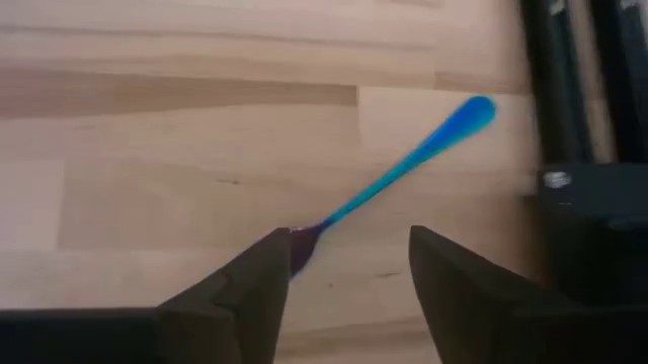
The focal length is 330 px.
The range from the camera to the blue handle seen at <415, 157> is 212mm.
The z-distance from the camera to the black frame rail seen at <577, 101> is 222mm.
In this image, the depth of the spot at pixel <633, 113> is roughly 222mm.
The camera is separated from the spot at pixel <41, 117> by 186mm.
